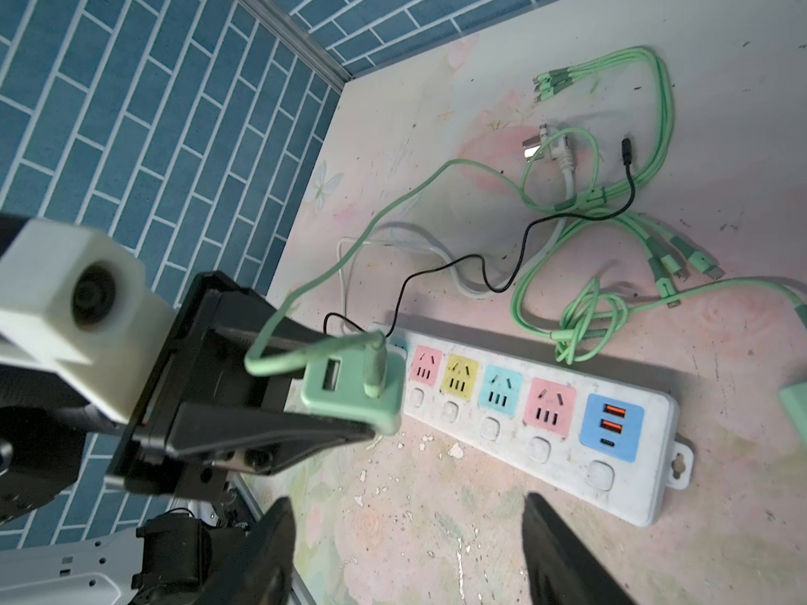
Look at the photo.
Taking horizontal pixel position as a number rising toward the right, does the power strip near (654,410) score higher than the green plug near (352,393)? yes
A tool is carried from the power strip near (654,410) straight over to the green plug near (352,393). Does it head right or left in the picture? left
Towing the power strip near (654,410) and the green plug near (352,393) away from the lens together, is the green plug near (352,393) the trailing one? yes
